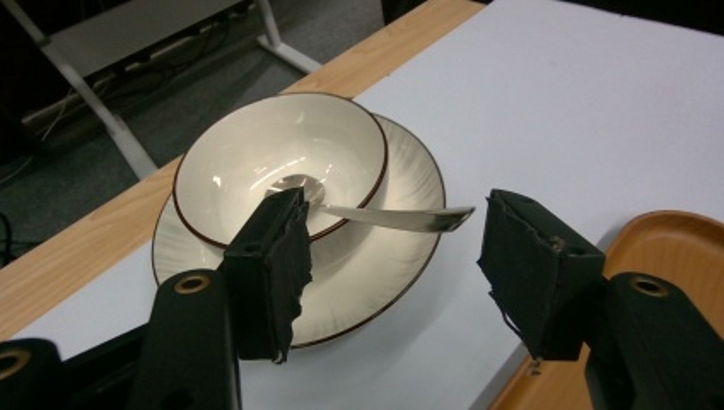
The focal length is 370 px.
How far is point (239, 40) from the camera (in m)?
1.828
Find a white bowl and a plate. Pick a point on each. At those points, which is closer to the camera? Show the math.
White bowl: at (308, 134), depth ≈ 23.6 cm
Plate: at (357, 286), depth ≈ 21.3 cm
Compare the depths: 21.3 < 23.6
Answer: plate
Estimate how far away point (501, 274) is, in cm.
9.2
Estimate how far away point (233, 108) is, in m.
1.476
